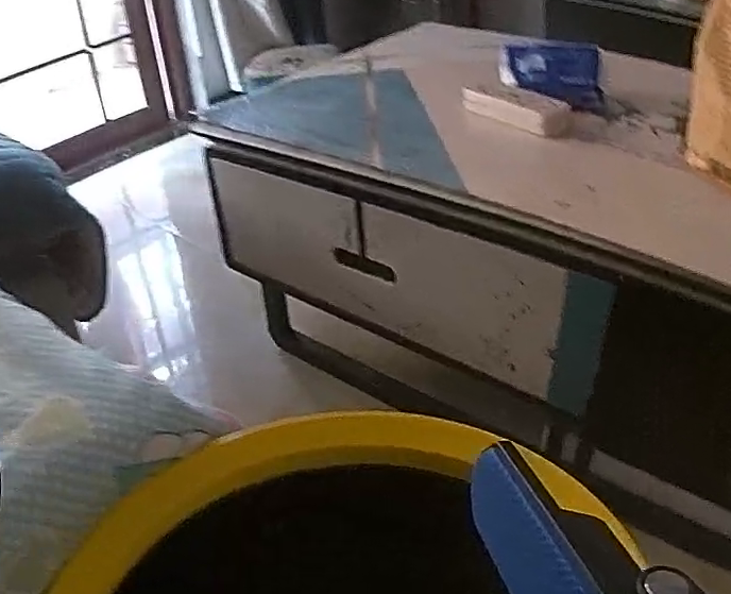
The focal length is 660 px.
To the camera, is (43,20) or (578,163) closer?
(578,163)

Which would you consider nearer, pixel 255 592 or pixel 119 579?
pixel 119 579

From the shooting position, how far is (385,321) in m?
0.921

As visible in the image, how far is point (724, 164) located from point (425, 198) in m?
0.367

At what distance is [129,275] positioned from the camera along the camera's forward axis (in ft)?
4.709

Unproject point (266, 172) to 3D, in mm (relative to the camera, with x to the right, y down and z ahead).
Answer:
(-138, -176, 903)

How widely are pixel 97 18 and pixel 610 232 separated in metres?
1.820

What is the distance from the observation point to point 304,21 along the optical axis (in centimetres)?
200.6

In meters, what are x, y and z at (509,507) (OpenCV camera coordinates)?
(0.026, 0.036, 0.107)

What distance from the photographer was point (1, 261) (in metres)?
0.812

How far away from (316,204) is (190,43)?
4.491 ft

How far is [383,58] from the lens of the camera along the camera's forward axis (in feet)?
3.790

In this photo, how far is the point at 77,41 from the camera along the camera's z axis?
181.0 centimetres

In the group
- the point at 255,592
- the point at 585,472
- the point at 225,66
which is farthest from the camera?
the point at 225,66

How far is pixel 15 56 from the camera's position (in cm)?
167.5

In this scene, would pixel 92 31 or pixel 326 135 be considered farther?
pixel 92 31

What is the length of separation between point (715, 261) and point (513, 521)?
58.0 centimetres

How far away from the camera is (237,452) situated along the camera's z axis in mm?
317

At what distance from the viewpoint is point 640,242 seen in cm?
61.5

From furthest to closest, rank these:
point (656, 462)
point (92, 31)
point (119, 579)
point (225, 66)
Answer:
point (225, 66)
point (92, 31)
point (656, 462)
point (119, 579)

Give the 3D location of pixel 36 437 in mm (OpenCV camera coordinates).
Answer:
(-142, 63, 256)

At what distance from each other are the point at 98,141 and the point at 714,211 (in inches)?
73.68

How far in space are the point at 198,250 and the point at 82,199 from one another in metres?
0.539
